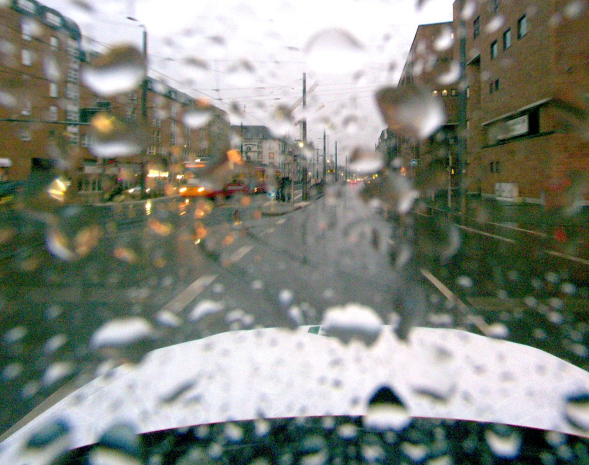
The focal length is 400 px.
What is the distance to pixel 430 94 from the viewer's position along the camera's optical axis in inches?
1841

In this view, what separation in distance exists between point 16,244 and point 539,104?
30906mm

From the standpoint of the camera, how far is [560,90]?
21.2m

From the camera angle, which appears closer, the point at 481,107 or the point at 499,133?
the point at 499,133

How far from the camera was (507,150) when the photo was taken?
92.8 ft

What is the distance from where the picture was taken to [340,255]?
8.05 meters

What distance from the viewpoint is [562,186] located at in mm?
21873

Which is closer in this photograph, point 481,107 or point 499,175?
point 499,175

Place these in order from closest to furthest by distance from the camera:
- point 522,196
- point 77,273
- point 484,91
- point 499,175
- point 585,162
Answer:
1. point 77,273
2. point 585,162
3. point 522,196
4. point 499,175
5. point 484,91

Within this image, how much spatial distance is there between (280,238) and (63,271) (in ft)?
37.6

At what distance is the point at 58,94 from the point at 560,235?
180 feet

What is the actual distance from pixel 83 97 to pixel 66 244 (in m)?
52.3

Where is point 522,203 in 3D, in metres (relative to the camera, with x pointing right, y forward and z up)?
(15.76, 25.75, 1.93)

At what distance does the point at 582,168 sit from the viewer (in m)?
21.3

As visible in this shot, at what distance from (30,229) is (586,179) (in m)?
30.7

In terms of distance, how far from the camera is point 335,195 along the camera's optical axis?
17800mm

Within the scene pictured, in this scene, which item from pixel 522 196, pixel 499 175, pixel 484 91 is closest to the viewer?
pixel 522 196

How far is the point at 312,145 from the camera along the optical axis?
17.7m

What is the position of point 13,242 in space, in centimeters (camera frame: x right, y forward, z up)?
(-1398, 2188, -28)

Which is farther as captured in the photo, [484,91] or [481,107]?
[481,107]

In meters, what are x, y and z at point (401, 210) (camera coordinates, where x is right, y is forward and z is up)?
(13.45, 48.03, 2.72)

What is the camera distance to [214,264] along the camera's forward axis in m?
7.40

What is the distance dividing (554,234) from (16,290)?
2543 centimetres
